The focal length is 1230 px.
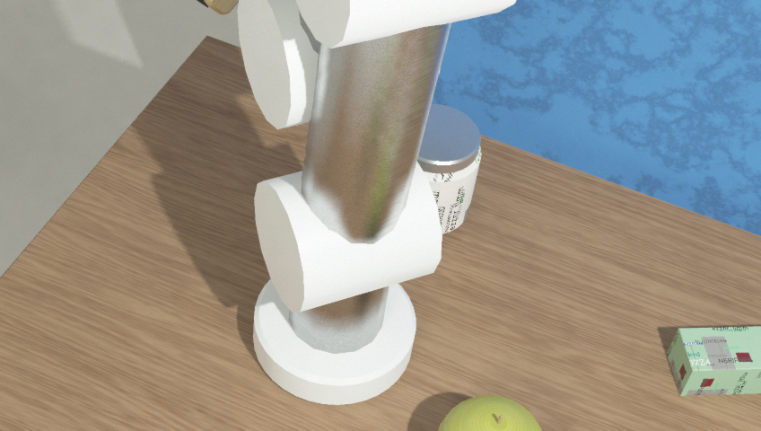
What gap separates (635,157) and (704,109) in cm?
10.6

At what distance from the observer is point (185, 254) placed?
1.082 metres

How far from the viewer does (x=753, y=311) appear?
110.4 centimetres

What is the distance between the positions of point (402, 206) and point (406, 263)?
1.90 inches

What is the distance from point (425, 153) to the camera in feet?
3.476

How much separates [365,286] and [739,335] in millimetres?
339

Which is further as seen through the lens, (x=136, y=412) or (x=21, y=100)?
(x=21, y=100)

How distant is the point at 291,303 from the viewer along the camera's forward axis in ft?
3.013

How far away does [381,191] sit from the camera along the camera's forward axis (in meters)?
0.838

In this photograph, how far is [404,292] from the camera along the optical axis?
103.5 cm

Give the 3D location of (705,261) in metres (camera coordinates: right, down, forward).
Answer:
(0.300, 0.043, 1.139)

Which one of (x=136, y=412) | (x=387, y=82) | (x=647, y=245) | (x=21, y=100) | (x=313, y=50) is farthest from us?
(x=21, y=100)

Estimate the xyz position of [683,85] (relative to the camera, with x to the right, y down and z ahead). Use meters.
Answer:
(0.306, -0.131, 1.247)

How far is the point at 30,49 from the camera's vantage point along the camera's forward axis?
7.089 feet

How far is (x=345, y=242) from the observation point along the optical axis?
878mm

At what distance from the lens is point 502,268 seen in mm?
1109

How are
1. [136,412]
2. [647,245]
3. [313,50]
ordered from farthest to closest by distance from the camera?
[647,245], [136,412], [313,50]

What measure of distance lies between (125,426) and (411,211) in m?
0.285

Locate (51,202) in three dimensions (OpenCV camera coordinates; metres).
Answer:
(-0.515, -0.020, 1.929)

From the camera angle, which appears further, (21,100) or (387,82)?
(21,100)

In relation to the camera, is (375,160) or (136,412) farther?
(136,412)

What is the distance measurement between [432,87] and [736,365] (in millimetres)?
399

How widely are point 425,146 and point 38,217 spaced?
3.334 feet
